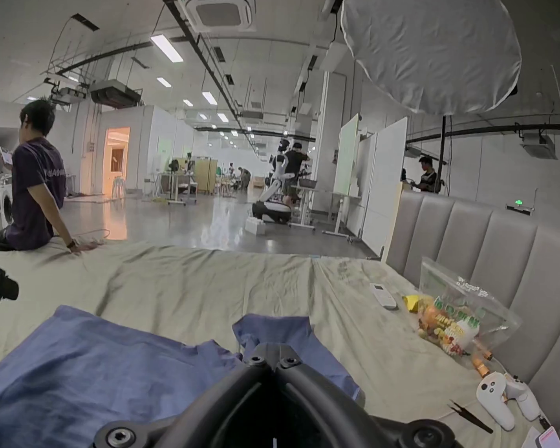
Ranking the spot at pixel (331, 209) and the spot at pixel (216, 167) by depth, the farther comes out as the spot at pixel (216, 167).
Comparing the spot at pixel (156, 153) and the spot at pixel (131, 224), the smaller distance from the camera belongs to the spot at pixel (131, 224).
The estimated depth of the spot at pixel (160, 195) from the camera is 5.9 metres.
